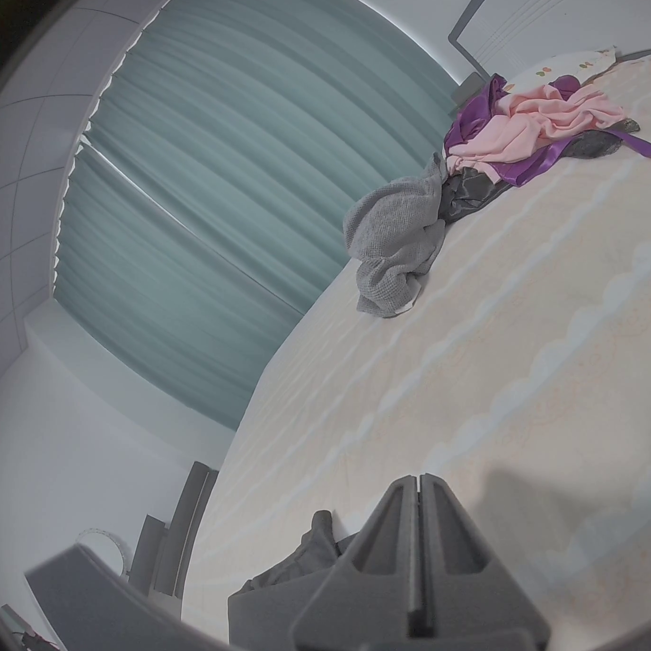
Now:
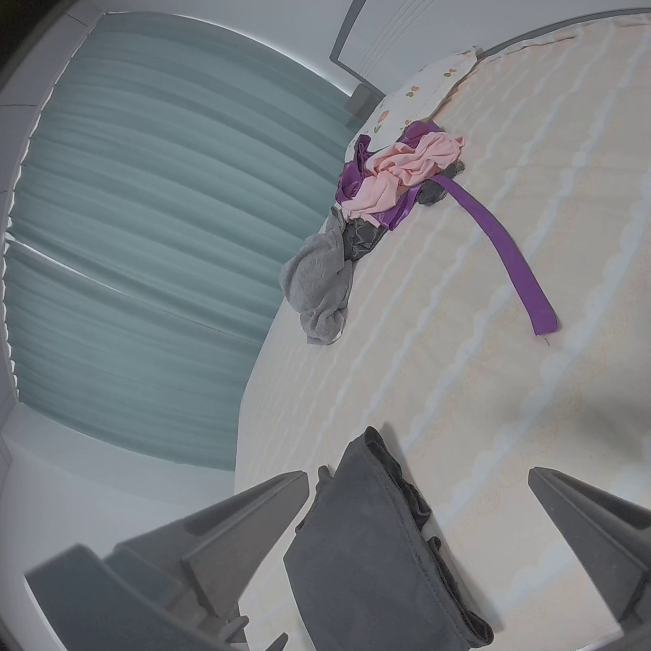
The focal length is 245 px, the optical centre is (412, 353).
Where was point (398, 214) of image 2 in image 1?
[532, 167]
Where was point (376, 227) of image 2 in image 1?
[494, 182]
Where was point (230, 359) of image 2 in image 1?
[268, 321]
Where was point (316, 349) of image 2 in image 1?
[367, 321]
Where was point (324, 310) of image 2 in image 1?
[397, 263]
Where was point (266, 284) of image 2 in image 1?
[326, 253]
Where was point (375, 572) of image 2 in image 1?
out of view
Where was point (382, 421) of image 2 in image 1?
[488, 487]
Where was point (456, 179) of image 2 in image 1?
[634, 134]
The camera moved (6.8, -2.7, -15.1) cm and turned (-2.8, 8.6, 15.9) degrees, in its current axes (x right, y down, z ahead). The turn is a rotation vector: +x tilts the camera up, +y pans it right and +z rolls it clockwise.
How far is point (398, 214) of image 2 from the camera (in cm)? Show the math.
Match in image 1: (532, 167)
Lens distortion: too large to triangulate
Estimated depth ≈ 40.1 cm
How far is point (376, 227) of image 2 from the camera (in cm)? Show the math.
Match in image 1: (494, 182)
Lens distortion: too large to triangulate
Estimated depth ≈ 43.9 cm
